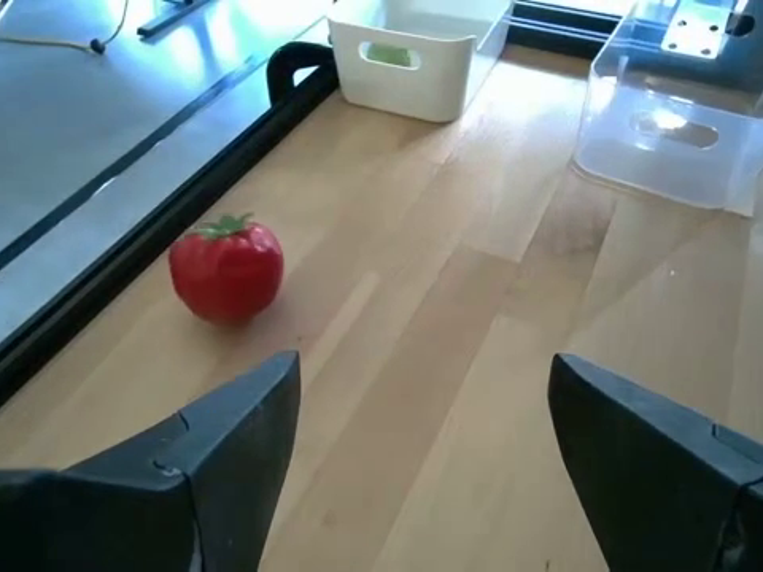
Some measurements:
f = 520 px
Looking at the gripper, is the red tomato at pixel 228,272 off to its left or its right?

Left.

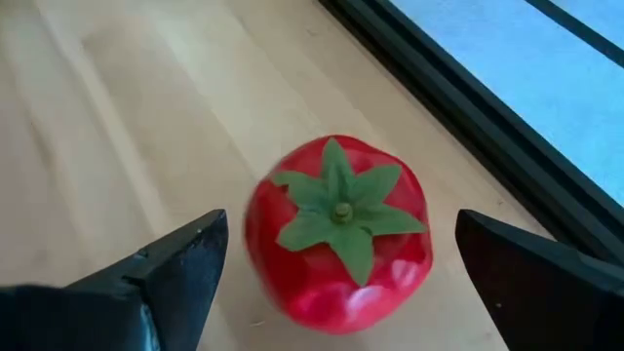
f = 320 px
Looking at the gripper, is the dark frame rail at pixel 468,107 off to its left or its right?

Right.

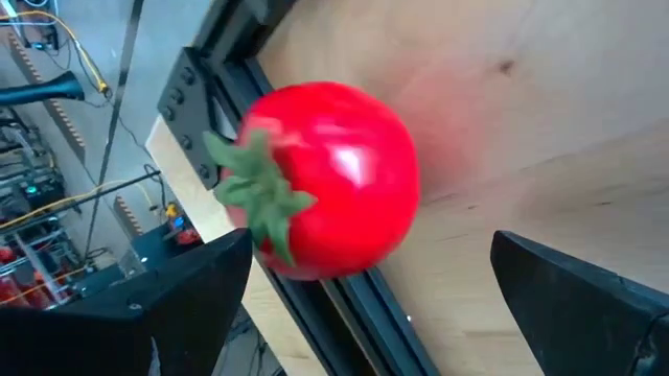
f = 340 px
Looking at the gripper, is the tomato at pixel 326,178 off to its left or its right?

Left.

